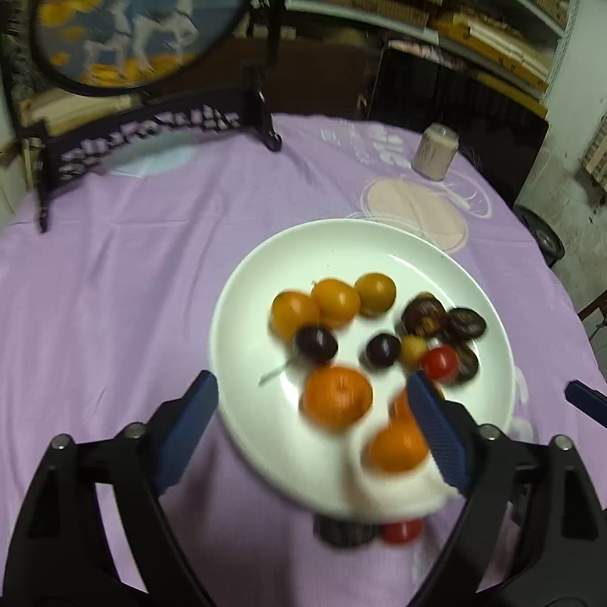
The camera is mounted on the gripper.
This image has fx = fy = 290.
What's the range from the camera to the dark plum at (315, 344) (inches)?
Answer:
7.0 inches
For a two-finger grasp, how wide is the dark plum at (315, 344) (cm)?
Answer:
2.9 centimeters
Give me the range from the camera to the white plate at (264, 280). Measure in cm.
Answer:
23.2 centimeters
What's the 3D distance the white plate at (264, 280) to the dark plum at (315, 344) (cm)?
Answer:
8.1 centimeters
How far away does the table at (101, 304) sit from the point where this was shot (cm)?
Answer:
21.0 centimeters
